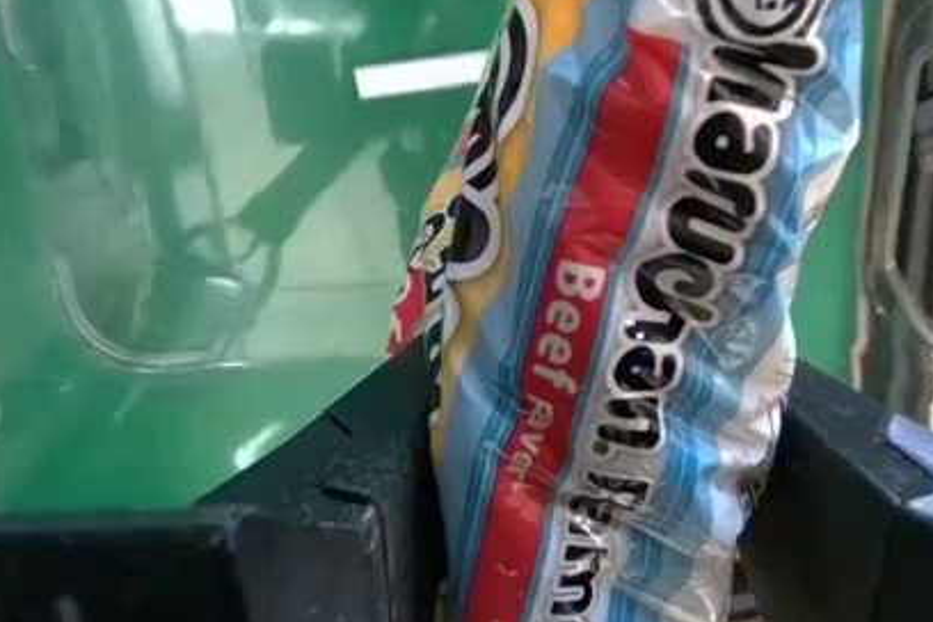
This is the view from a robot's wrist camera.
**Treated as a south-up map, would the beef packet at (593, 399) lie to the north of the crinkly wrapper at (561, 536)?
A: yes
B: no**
B

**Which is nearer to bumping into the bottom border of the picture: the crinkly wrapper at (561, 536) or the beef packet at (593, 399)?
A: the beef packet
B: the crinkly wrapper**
B

